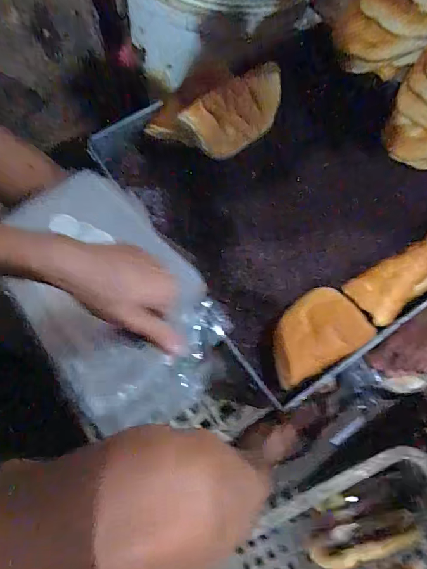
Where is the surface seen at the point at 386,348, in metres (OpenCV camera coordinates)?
(0.294, 0.109, 0.655)

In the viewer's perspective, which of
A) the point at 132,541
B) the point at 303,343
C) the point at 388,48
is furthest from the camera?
the point at 388,48

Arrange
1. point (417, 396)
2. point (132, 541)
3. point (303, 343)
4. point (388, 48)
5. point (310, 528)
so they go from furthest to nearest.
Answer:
point (417, 396) > point (310, 528) > point (388, 48) > point (303, 343) > point (132, 541)

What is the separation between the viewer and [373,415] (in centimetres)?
65.9

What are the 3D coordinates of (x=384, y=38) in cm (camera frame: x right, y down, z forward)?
(22.3, -32.0, 50.4)

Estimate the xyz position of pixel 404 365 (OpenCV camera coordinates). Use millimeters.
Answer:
(325, 138, 658)

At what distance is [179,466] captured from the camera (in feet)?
0.805

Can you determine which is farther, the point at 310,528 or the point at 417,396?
the point at 417,396

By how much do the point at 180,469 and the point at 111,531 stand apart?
0.050 metres

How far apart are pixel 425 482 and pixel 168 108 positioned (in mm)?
606

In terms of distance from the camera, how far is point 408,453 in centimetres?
51.2

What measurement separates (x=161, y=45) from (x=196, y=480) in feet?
2.068

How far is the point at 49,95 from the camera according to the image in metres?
0.477

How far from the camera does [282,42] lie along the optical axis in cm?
59.8

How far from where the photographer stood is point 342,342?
42.7cm

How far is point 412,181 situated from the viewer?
1.839 feet

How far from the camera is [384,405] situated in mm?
660

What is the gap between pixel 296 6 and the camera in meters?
0.550

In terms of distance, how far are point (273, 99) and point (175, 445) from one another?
429 mm

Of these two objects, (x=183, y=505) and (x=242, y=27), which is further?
(x=242, y=27)

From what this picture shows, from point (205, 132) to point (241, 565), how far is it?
62.7cm

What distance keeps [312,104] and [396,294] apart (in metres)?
0.333

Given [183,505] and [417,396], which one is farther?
[417,396]
